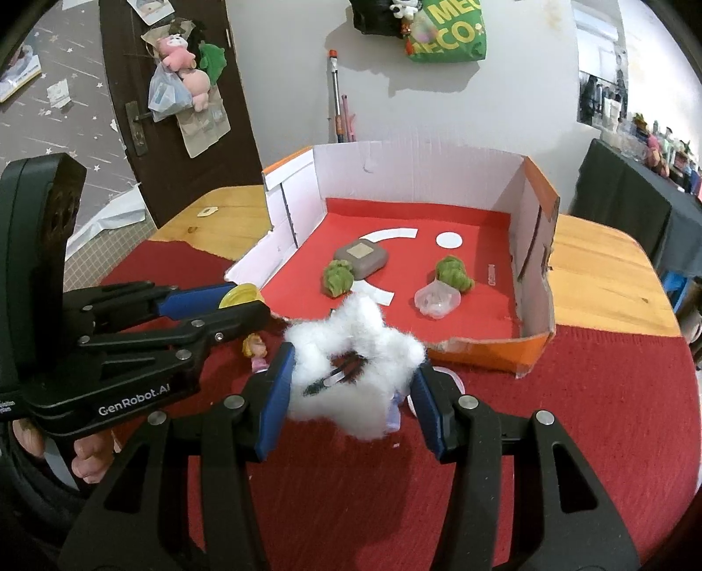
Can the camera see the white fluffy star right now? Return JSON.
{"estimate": true}
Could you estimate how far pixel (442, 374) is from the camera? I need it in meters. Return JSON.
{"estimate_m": 0.093}
